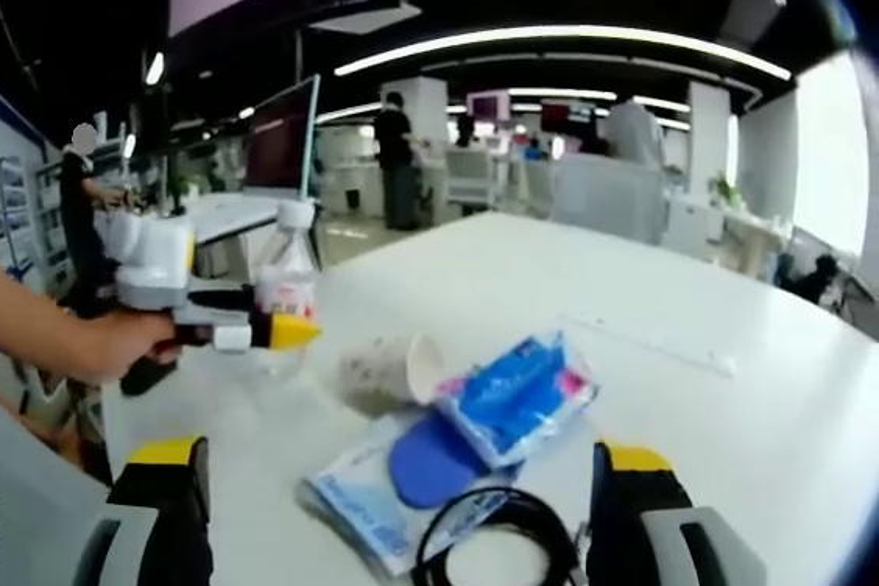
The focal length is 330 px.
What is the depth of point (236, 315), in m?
0.254
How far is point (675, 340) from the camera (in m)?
0.355
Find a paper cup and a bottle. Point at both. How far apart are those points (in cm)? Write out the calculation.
Paper cup: pixel (402, 370), depth: about 27.1 cm
Bottle: pixel (284, 265), depth: about 27.4 cm
Offset across the image: about 13.5 cm
Depth offset = 27.4 - 27.1 = 0.3 cm
Straight-line distance = sqrt(offset across the image^2 + depth offset^2) = sqrt(13.5^2 + 0.3^2) = 13.5 cm
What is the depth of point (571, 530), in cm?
17.2
